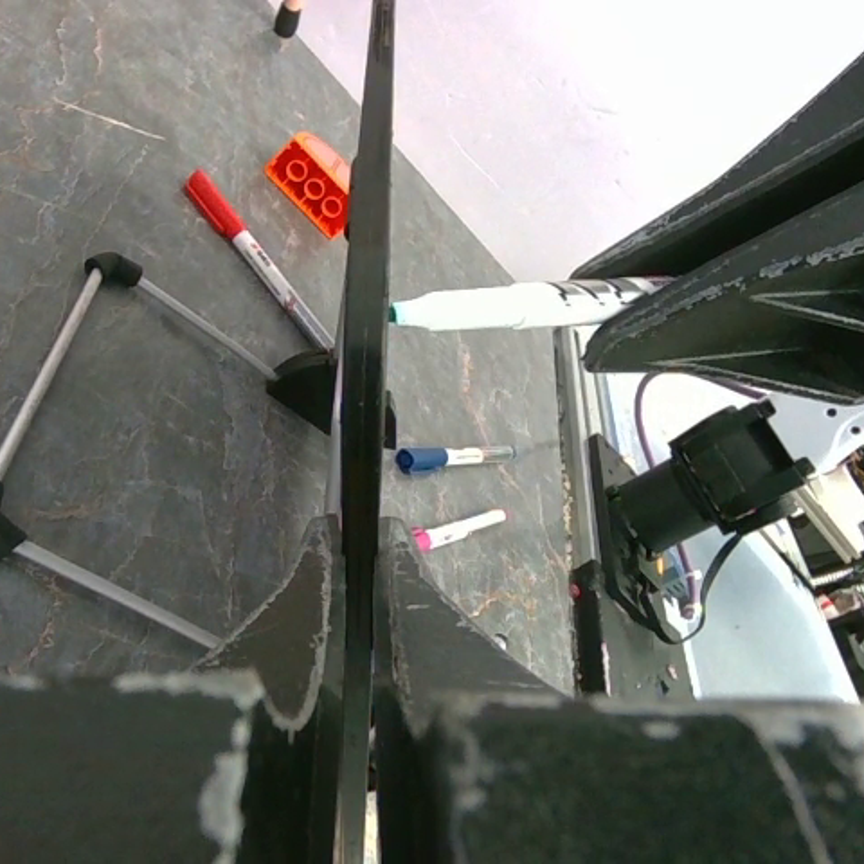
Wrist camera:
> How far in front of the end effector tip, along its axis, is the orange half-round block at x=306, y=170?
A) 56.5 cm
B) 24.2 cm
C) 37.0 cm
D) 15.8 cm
C) 37.0 cm
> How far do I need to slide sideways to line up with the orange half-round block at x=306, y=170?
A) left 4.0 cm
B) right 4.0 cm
A) left 4.0 cm
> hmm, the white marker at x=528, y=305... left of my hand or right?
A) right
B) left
A) right
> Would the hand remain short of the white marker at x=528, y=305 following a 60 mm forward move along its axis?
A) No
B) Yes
A) No
